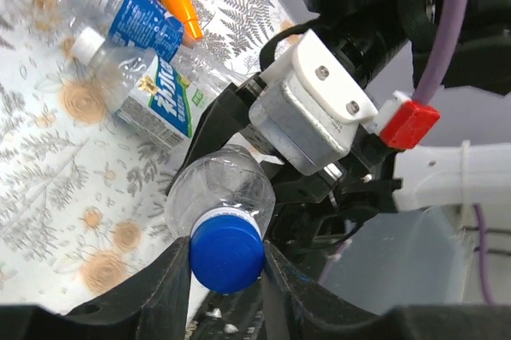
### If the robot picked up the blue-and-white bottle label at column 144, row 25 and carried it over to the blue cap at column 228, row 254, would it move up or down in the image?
down

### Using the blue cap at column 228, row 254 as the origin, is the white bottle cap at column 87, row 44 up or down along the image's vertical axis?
up

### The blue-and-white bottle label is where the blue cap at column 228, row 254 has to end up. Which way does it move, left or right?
left

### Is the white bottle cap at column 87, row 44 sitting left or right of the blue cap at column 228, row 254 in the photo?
left

